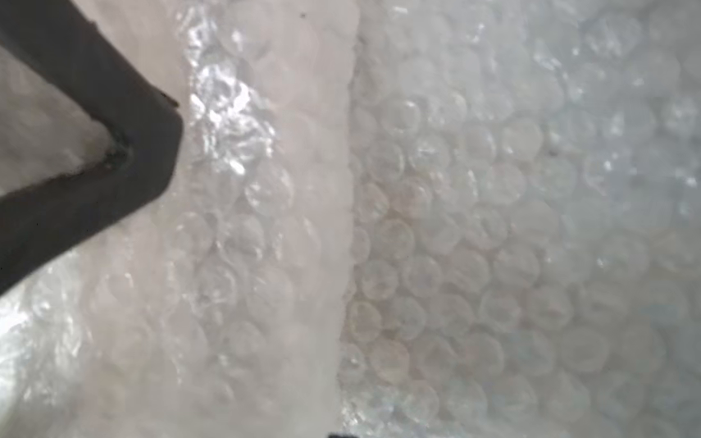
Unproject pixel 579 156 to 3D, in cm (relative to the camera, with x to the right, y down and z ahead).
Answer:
(5.2, -1.6, 16.2)

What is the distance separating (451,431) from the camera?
6.37 inches

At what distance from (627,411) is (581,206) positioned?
4.5cm

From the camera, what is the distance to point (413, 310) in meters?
0.16

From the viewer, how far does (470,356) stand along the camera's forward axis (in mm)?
161

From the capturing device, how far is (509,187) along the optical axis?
160 mm

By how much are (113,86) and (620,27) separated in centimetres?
12.8

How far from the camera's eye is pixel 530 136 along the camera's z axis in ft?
0.53

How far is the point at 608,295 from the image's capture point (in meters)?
0.17

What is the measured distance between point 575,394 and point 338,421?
0.184 ft

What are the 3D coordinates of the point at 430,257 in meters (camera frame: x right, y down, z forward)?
(0.018, 0.008, 0.159)

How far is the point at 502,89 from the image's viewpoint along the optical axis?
159 millimetres

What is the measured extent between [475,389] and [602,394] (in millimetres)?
28

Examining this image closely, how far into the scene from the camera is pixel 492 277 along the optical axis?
161 mm

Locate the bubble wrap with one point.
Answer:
[241, 221]
